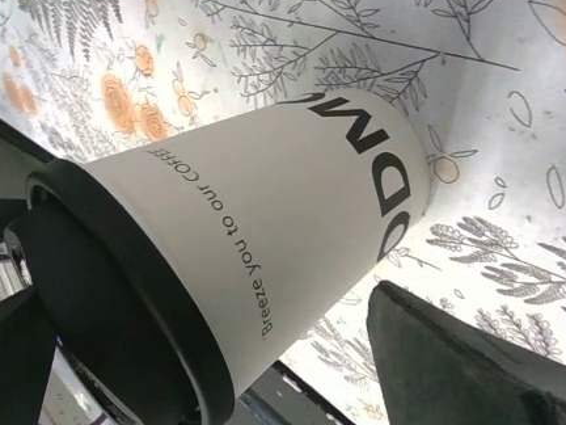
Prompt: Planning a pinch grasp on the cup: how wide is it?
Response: 6.8 centimetres.

